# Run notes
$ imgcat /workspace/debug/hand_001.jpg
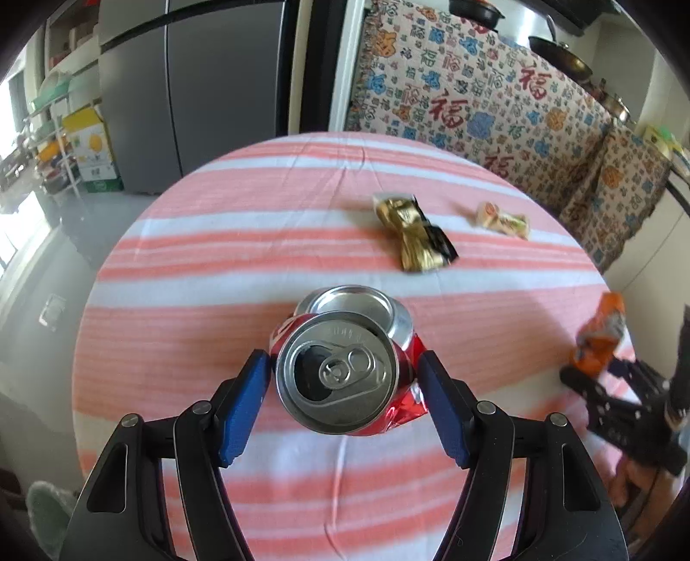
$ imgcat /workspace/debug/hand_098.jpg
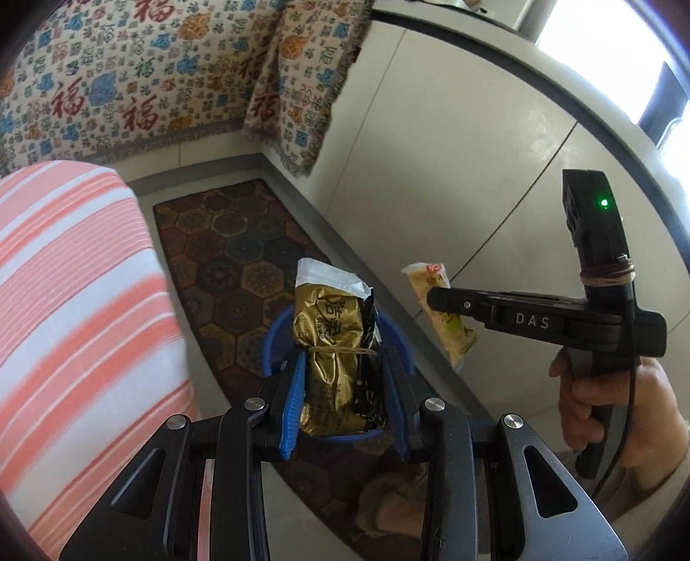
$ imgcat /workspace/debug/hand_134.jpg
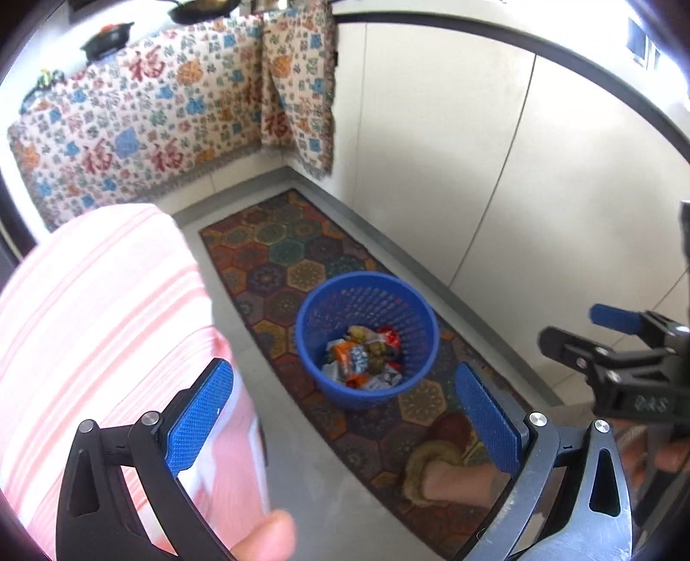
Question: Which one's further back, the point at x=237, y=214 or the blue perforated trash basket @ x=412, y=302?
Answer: The point at x=237, y=214.

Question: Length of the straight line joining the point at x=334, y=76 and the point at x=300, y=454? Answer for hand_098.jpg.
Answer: 90.9 cm.

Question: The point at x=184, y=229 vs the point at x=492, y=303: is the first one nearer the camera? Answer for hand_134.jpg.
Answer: Nope.

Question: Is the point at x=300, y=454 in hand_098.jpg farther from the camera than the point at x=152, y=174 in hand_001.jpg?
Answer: Nope.

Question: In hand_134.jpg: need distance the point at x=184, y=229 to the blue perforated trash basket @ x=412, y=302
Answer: 99.0 cm.

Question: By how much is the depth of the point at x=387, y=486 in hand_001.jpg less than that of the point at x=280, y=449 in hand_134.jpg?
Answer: 38.4 cm.

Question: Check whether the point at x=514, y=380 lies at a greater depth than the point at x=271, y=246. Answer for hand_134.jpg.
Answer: Nope.

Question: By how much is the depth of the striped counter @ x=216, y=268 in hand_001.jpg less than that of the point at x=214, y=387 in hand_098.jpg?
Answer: 32.0 cm.

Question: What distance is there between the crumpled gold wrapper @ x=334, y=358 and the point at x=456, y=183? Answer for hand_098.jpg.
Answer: 49.3 cm.

